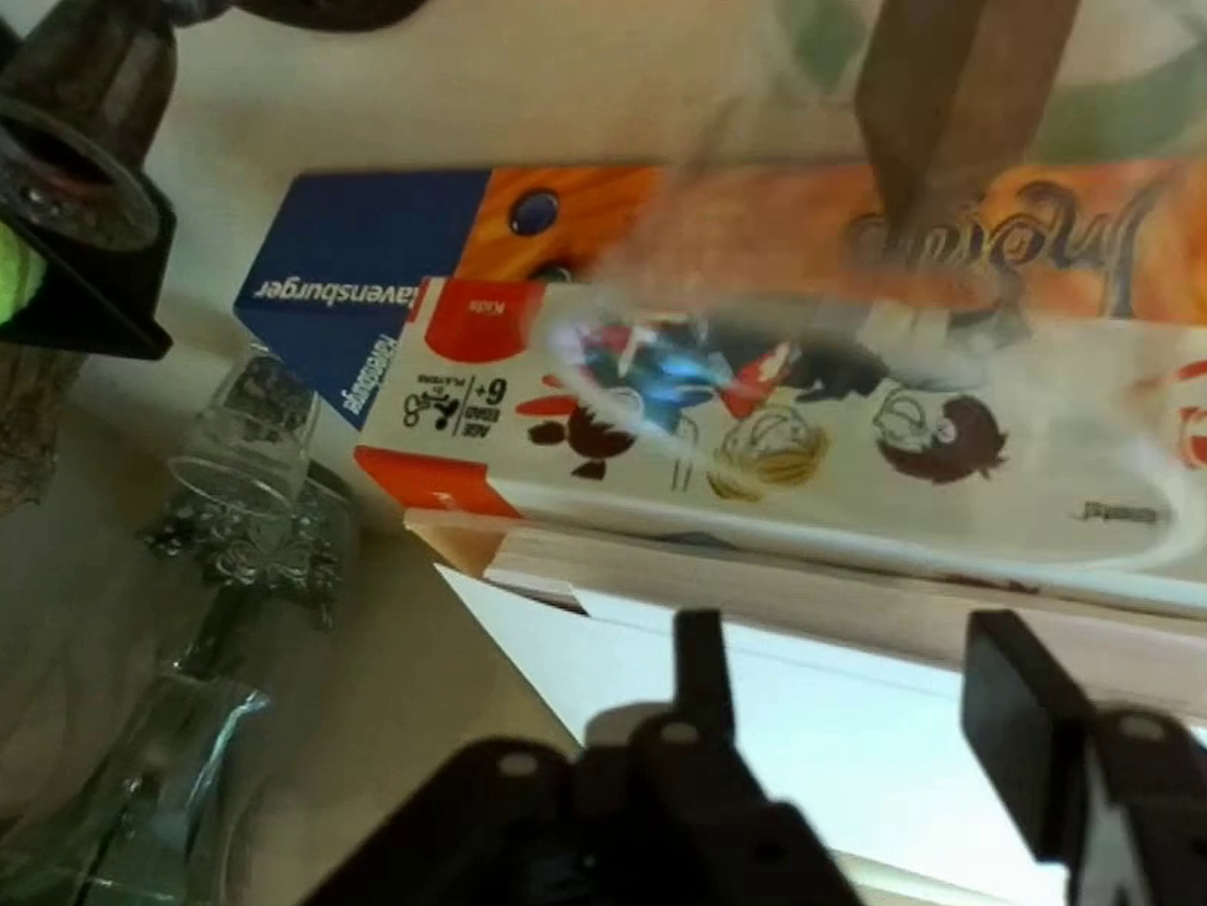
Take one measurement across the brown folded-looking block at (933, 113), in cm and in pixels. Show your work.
Physical size ≈ 3.8 cm
Opposite edges: (858, 113), (1041, 113)
Size in the image = 1041 − 858 = 183 px
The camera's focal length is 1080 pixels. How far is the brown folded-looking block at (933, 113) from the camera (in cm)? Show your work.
Distance from the camera = focal length × physical size / size in the image = 1080 × 3.8 / 183 = 22.4 cm
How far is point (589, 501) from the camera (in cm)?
22.2
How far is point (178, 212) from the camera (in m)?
0.360
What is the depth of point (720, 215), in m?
0.251
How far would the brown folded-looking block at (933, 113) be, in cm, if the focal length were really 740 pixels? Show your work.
Distance from the camera = focal length × physical size / size in the image = 740 × 3.8 / 183 = 15.4 cm
